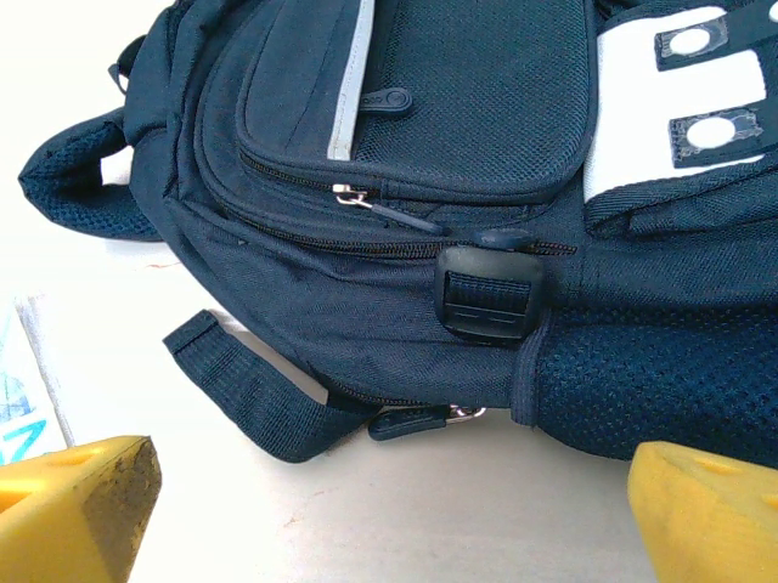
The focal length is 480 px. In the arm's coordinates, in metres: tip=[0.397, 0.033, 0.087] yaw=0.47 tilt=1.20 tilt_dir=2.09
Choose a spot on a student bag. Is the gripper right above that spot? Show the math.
Student bag: at (401, 182)
Where the gripper would land: (423, 555)
Gap right in the picture ≈ 0.002 m
Gap up in the picture ≈ 0.114 m
Picture right, in the arm's axes = (cos(yaw), sin(yaw)) = (cos(0.47), sin(0.47)) = (0.892, 0.453)
Picture up, in the arm's axes = (-sin(yaw), cos(yaw)) = (-0.453, 0.892)
Move = gap right · picture right + gap up · picture up = 0.002 · (0.892, 0.453) + 0.114 · (-0.453, 0.892) = (-0.050, 0.103) m
Target = tip + move = (0.397, 0.033) + (-0.050, 0.103) = (0.347, 0.136) m
Length of the move = √((-0.050)² + 0.103²) = 0.114 m
Lined up (within 0.02 m)? 0.114 ≥ 0.02, so no
